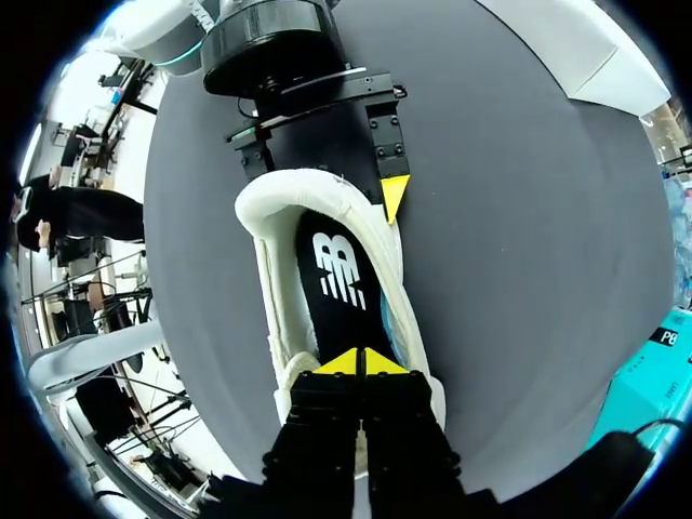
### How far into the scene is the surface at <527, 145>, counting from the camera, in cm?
15.6 centimetres

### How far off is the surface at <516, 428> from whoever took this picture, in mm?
175 millimetres

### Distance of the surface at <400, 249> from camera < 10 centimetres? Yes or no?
No

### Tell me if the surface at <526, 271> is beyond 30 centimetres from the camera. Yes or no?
No

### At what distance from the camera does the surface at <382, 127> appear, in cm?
12.9 centimetres

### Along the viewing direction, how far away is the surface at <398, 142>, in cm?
13.3 centimetres

